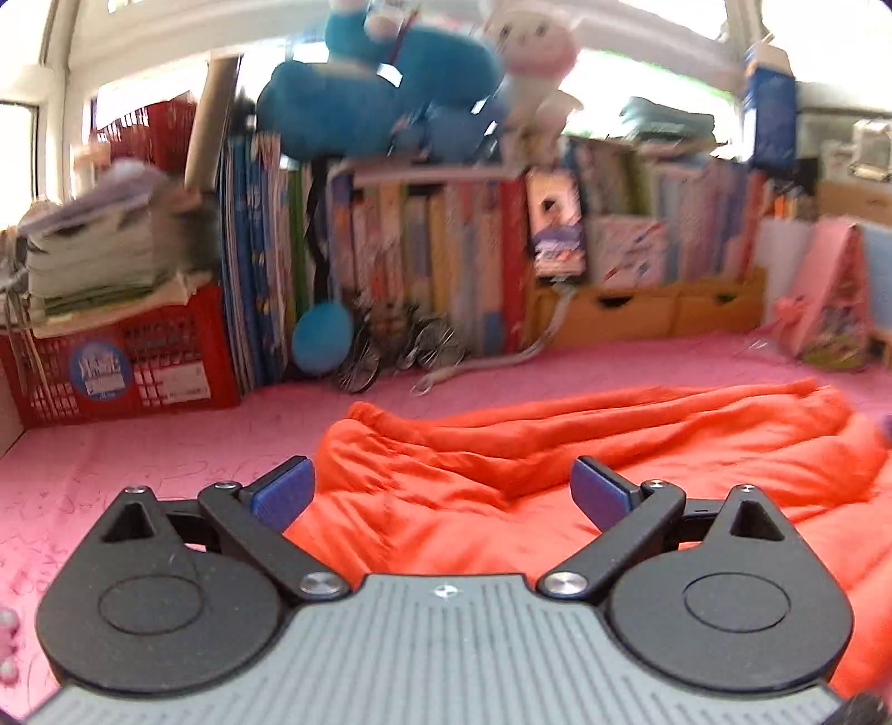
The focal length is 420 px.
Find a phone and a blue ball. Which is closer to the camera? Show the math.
Phone: pixel (552, 192), depth ≈ 50.5 cm
Blue ball: pixel (323, 333), depth ≈ 42.5 cm
Depths: 42.5 < 50.5
Answer: blue ball
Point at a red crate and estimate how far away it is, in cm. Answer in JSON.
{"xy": [165, 358], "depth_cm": 38.9}
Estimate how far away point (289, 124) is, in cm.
37.5
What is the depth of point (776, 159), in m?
0.51
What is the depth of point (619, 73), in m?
0.58
